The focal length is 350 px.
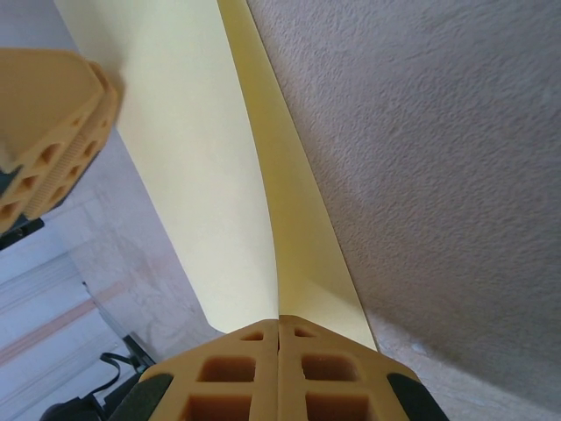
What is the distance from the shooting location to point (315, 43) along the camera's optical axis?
0.068 meters

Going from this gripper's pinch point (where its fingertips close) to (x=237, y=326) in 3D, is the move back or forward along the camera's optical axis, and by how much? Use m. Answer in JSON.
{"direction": "forward", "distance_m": 0.064}

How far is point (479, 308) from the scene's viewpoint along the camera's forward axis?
2.70 inches

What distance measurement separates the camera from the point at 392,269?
0.264 ft

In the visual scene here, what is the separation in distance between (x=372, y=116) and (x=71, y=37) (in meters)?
0.151

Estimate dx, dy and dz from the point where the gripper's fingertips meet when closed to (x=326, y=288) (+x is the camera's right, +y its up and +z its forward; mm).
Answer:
(13, 11, 6)

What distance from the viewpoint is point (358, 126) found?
0.228ft

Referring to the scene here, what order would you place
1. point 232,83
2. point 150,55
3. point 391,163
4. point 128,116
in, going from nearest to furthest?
point 391,163
point 232,83
point 150,55
point 128,116

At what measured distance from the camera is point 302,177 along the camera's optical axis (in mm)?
87

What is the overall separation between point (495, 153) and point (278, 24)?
49 mm

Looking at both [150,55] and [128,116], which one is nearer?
[150,55]

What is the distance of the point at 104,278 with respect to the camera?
0.424 m

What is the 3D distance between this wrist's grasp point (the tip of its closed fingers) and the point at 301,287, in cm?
1.8

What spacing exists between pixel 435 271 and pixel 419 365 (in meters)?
0.032

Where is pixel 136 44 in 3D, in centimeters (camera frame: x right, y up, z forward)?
(-4.7, 5.4, 11.3)

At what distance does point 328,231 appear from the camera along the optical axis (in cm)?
8.9

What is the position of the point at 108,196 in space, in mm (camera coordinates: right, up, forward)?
(-115, 8, 233)

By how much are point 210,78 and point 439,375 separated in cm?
9.7

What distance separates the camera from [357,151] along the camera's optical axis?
0.072 m

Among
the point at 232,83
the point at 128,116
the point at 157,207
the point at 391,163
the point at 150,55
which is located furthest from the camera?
the point at 157,207

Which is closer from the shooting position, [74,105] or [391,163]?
[391,163]

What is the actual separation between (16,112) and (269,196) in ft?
0.240

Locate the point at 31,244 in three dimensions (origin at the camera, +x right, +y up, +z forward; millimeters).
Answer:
(-436, -63, 602)

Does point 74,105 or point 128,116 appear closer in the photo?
point 74,105

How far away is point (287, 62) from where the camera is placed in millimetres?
75

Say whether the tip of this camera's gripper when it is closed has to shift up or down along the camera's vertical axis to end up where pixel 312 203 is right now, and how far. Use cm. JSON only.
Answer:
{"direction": "up", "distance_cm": 3.5}

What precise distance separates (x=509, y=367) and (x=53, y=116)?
131 millimetres
